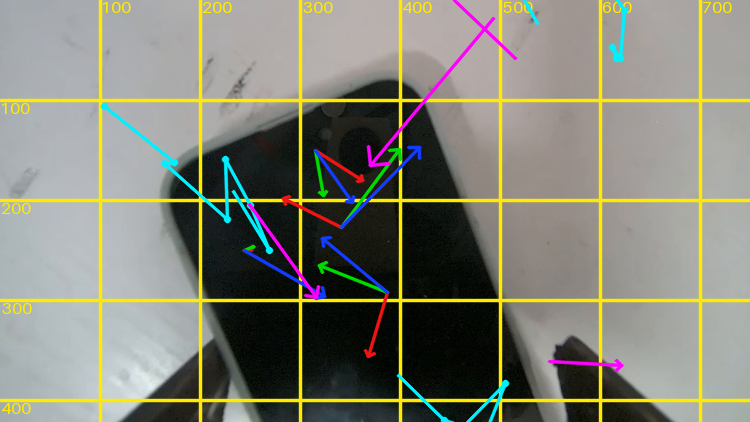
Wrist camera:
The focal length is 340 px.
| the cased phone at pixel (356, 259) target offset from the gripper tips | 1.0 centimetres to the left; 2.4 centimetres up; 0.9 centimetres forward |
